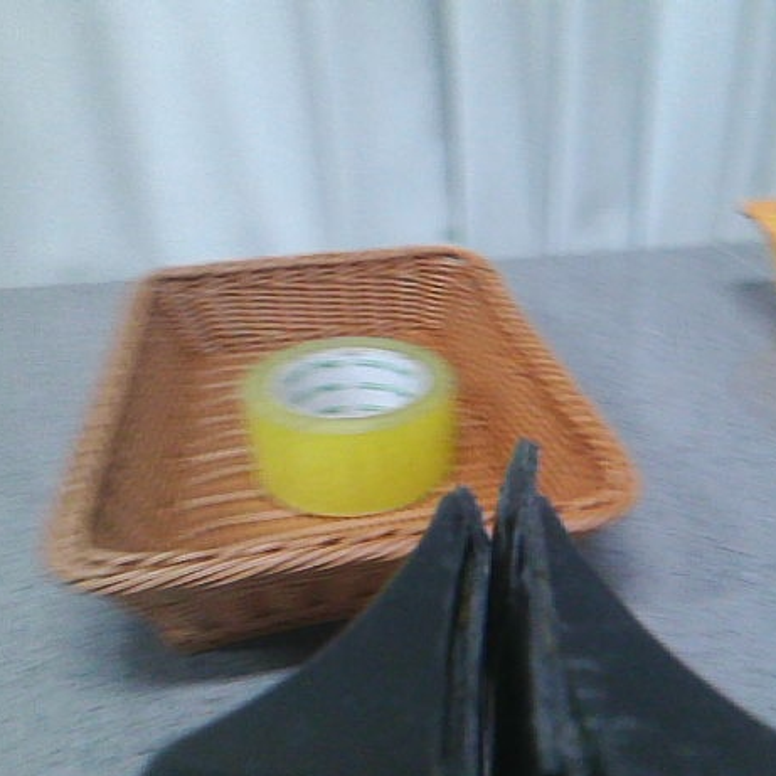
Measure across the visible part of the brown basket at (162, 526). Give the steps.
Actual span ≈ 24.7 cm
Opposite edges: (62, 486), (567, 374)
Apparent span = sqrt((567 - 62)^2 + (486 - 374)^2) = 517 px
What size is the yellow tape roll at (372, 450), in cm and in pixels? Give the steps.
Actual span ≈ 10.5 cm
Opposite edges: (248, 425), (455, 425)
Apparent span = 455 - 248 = 207 px
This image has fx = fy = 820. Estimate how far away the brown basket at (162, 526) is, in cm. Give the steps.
Distance = focal length * actual span / apparent span = 820 * 24.7 / 517 = 39.2 cm
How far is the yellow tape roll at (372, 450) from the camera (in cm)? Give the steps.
Distance = focal length * actual span / apparent span = 820 * 10.5 / 207 = 41.6 cm
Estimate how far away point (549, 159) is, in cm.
78.7
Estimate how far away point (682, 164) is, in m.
0.823
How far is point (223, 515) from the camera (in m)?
0.430
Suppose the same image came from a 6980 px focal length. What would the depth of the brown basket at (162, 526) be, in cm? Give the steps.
Distance = focal length * actual span / apparent span = 6980 * 24.7 / 517 = 333.5 cm
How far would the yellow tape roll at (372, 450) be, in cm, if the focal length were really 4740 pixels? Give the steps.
Distance = focal length * actual span / apparent span = 4740 * 10.5 / 207 = 240.4 cm
